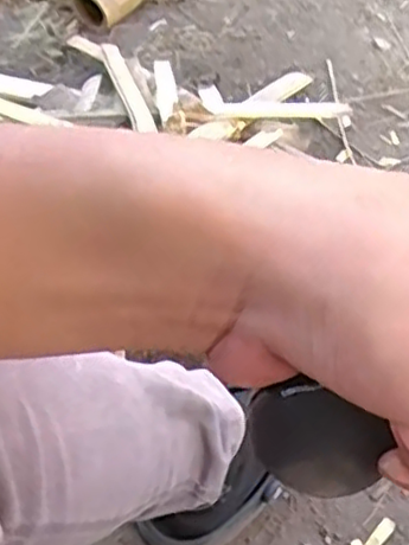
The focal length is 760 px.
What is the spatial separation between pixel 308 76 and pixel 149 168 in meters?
1.017

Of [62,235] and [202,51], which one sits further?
[202,51]

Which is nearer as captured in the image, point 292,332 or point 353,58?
point 292,332

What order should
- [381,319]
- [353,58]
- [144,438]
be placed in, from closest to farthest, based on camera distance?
[381,319]
[144,438]
[353,58]

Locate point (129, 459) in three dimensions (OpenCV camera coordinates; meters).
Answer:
(-0.041, 0.104, 0.422)

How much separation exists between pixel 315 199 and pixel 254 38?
1094 millimetres

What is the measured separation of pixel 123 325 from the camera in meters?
0.181

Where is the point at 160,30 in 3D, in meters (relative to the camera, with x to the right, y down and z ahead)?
(-0.066, -0.377, 1.209)

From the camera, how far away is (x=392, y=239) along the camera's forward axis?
146 mm

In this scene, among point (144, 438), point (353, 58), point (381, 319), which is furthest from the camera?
point (353, 58)

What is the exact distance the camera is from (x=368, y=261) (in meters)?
0.145

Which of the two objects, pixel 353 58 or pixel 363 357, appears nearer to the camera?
pixel 363 357

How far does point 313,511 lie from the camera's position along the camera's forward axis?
67.6 centimetres

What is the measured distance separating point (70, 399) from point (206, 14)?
1.006 meters

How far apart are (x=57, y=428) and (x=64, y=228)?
20.2 cm

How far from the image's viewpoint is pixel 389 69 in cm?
113.3

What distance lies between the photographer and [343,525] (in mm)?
663

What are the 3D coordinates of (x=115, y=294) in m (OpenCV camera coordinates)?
(-0.020, 0.005, 0.172)

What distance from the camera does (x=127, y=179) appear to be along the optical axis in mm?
158

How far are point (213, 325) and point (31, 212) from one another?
0.046 m

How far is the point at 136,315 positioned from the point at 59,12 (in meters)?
1.196

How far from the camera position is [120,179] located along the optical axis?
0.158 m

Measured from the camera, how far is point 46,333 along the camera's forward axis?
0.603 feet
